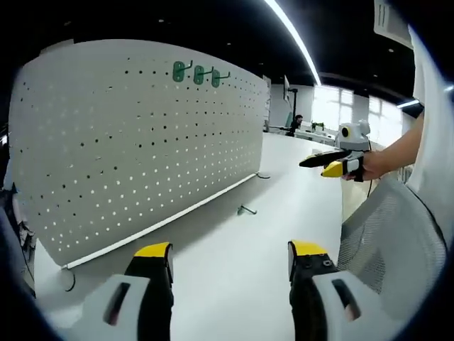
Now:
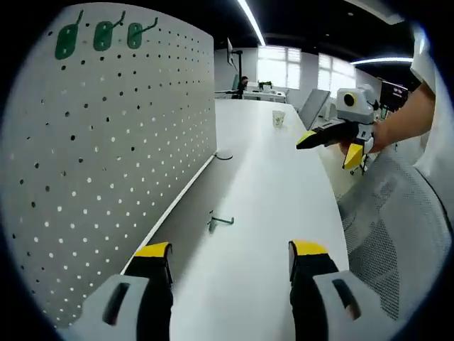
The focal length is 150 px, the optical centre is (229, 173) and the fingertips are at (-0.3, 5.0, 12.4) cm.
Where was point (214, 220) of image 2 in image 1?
[243, 208]
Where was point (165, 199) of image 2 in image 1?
[201, 193]
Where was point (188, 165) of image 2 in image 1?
[229, 174]
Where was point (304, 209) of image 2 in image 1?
[313, 220]
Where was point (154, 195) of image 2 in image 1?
[192, 187]
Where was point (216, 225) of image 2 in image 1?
[243, 212]
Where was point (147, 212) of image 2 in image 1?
[183, 196]
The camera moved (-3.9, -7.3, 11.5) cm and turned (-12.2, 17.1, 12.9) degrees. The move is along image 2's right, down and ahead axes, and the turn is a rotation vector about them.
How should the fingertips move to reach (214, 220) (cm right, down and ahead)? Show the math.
Same point in image 1: (243, 208)
Lens distortion: small
With the camera's turn undone = (243, 208) rotated by (12.2, -17.1, -12.9) degrees = (202, 177)
Disparity in y = 177 − 220 = -43 px
Pixels from centre = 177 − 173 = 4 px
Depth = (focal length × move down − pixels from centre × move ahead) ÷ disparity = (150 × (-7.3) − 4 × 11.5) ÷ (-43) = (-1095 − 46) ÷ (-43) = -1141 ÷ (-43) = 26.5 cm
Right of the camera ≈ -2.7 cm
Down from the camera ≈ 8.5 cm
From the fingertips = (right, down, depth) − fingertips = (-2.7, 8.5, 26.5) − (-0.3, 5.0, 12.4) = (-2.4, 3.5, 14.1) cm
Would the fingertips close on that exact spot? no
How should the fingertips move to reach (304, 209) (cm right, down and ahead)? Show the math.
Same point in image 1: (313, 220)
Lens distortion: too large to triangulate
Estimated depth ≈ 28.2 cm
Right of the camera ≈ 15.8 cm
Down from the camera ≈ 7.4 cm
From the fingertips = (right, down, depth) − fingertips = (15.8, 7.4, 28.2) − (-0.3, 5.0, 12.4) = (16.1, 2.4, 15.8) cm
Would the fingertips close on that exact spot? no
